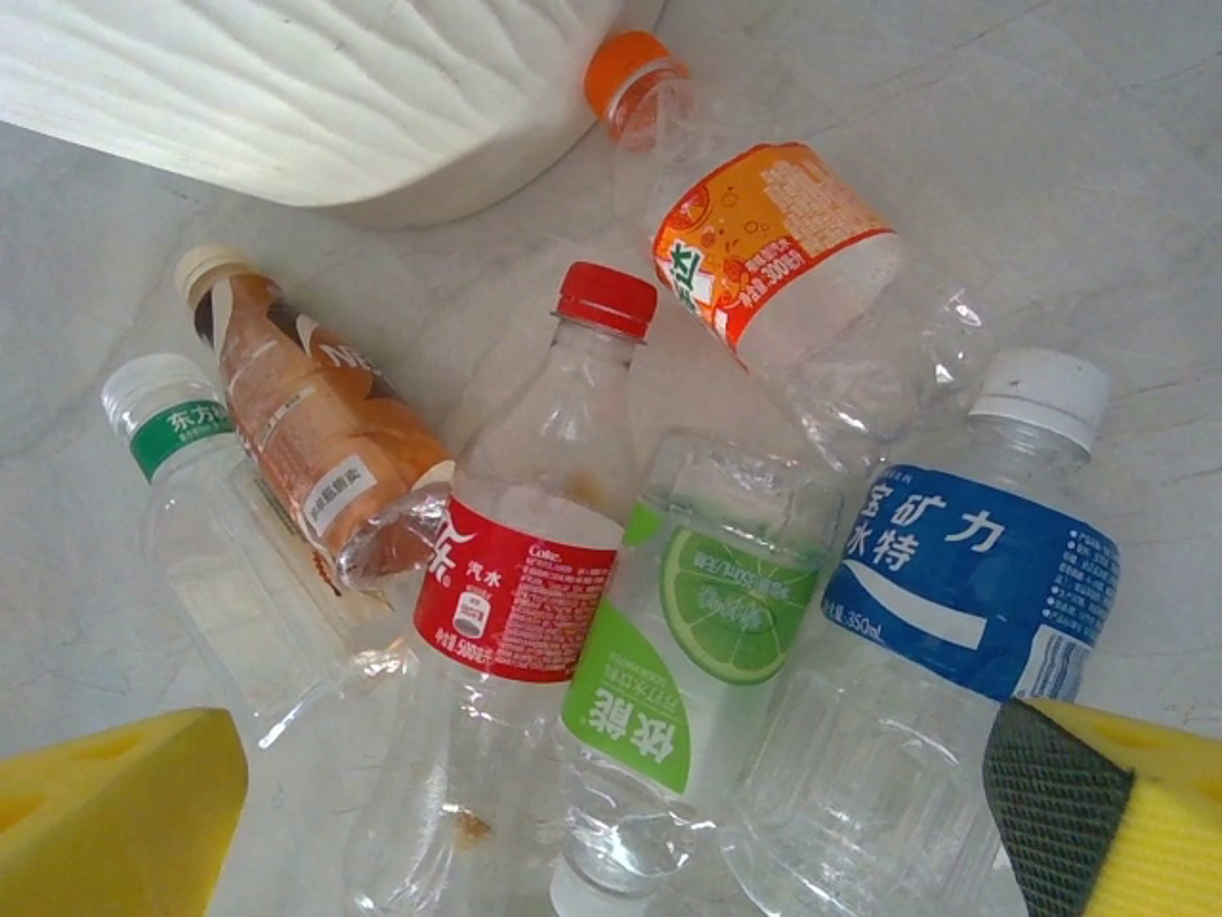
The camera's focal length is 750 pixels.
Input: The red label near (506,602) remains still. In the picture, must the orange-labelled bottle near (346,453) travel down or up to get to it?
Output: down
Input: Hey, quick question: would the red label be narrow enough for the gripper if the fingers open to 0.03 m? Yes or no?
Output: no
